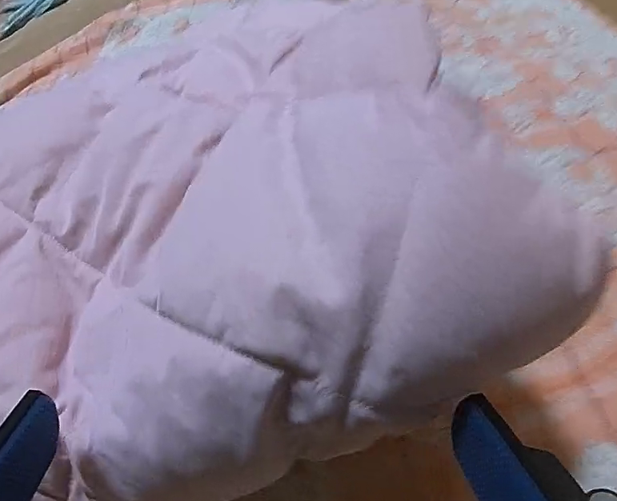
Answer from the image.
closer one? the point at (279, 30) / the point at (305, 317) The point at (305, 317) is closer to the camera.
how far away is the point at (473, 150) from the camera in this shot Roughly 0.11 metres.
distance the point at (386, 58) and the point at (520, 301) Around 0.09 metres.
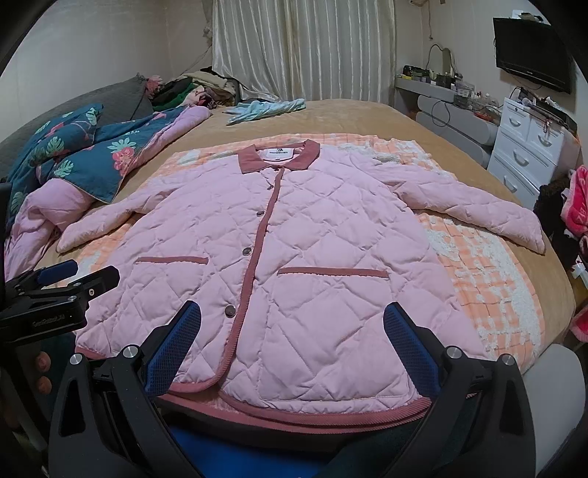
closer one? the point at (371, 232) / the point at (318, 335) The point at (318, 335) is closer to the camera.
how far away is the point at (400, 91) from the camera in this shot Roughly 2.18 metres.
distance the point at (254, 310) and the point at (257, 65) Around 2.91 metres.
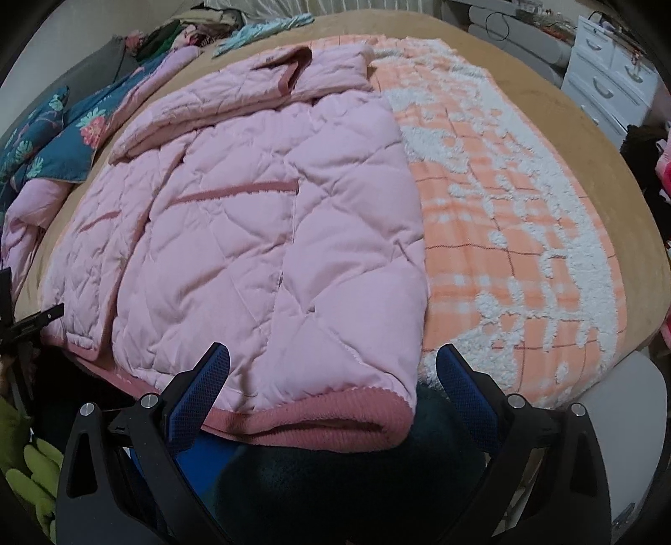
closer one? the point at (444, 318) / the point at (319, 90) The point at (444, 318) is closer to the camera.
how far away is the point at (232, 236) from the camera in this shot Roughly 0.18 metres.
distance the point at (232, 236) and the point at (319, 90) Around 0.24 metres.
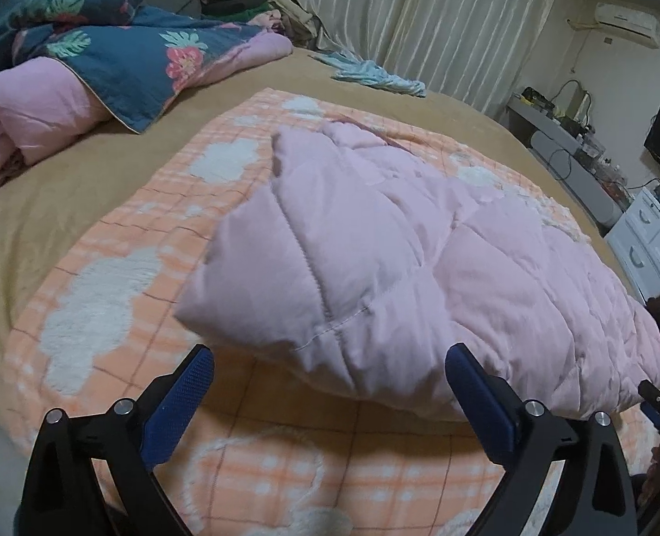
closer one? the point at (127, 204) / the point at (177, 481) The point at (177, 481) is closer to the camera.
how far away is the point at (137, 144) from the camera in this shot Roughly 0.37 metres.
distance the point at (277, 147) and the point at (406, 202) Around 0.09 metres.
